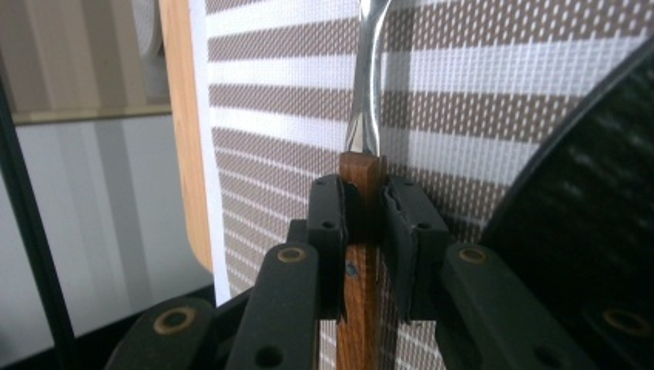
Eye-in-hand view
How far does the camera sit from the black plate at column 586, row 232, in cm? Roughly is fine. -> 6 centimeters.
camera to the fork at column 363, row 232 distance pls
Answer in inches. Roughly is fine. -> 4 inches.
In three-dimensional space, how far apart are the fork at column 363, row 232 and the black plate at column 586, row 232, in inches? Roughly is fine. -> 2 inches.
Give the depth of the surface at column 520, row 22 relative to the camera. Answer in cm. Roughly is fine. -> 8 centimeters.
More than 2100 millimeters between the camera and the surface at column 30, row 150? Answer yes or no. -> No.
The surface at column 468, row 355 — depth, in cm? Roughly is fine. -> 6 centimeters.
